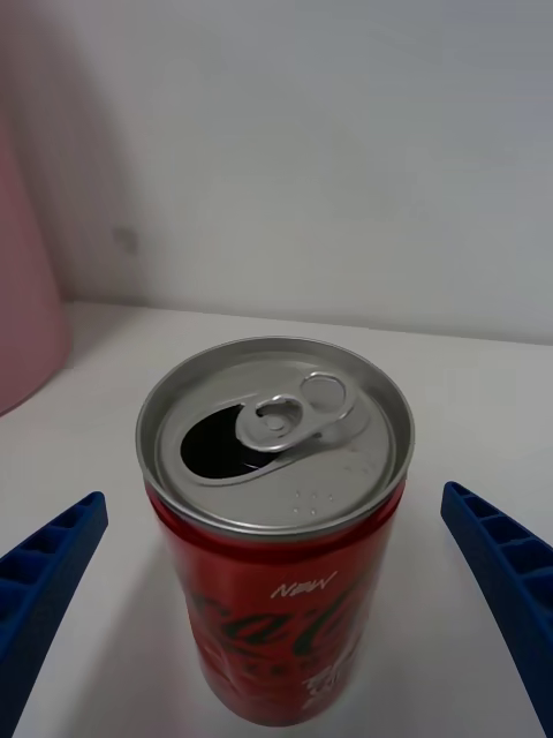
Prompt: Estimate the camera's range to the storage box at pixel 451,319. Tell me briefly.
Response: No storage box in view, so I can't say.

Prompt: dist the surface at 330,590 to the surface at 322,496? Tell me briefly.
Response: Estimated: 20 millimeters.

Prompt: Say the depth of the can at pixel 278,518. Tell me briefly.
Response: 72 millimeters from the camera.

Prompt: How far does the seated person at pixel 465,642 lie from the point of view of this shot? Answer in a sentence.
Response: I'd need a view that shows the seated person, and this one doesn't.

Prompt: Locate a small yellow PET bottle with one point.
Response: There isn't a small yellow PET bottle in this view.

